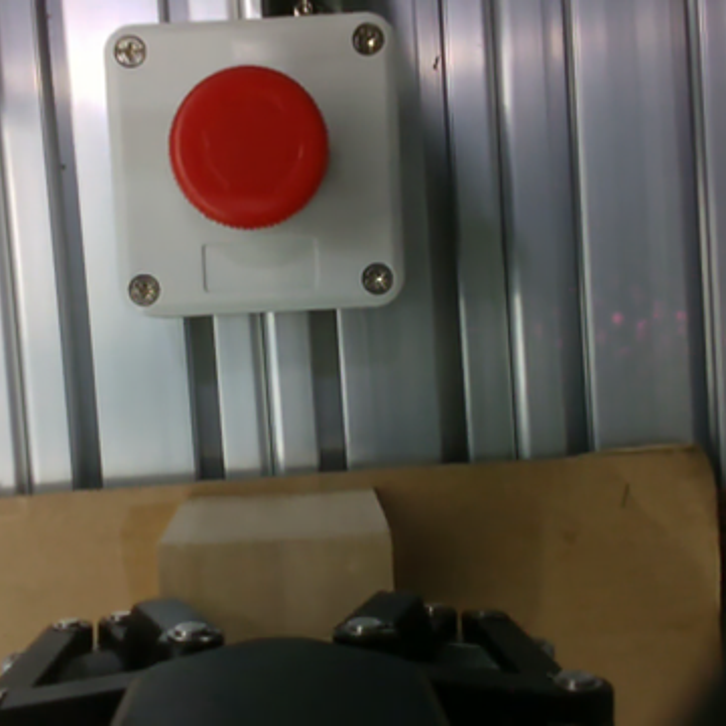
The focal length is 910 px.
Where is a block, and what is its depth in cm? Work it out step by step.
Pixel: (273, 549)
Endpoints: (160, 574), (392, 560)
Span in pixels = sqrt((392 - 160)**2 + (574 - 560)**2) = 232 px
Actual span ~ 5.3 cm
Distance = focal length * actual span / span in pixels = 910 * 5.3 / 232 = 20.8 cm
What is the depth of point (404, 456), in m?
0.292
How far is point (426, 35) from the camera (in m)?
0.285
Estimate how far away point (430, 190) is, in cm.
28.8
